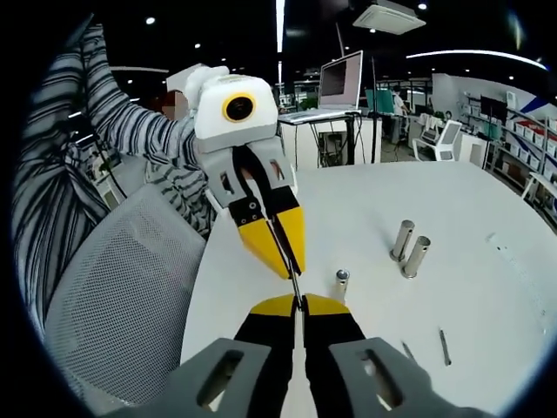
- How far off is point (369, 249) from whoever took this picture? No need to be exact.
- ~27 cm
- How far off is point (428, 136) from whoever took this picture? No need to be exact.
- ~268 cm
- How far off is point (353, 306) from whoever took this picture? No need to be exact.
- ~20 cm
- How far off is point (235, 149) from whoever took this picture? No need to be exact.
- ~16 cm
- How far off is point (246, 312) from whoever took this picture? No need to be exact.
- ~20 cm
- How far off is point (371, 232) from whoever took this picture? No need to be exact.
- ~30 cm
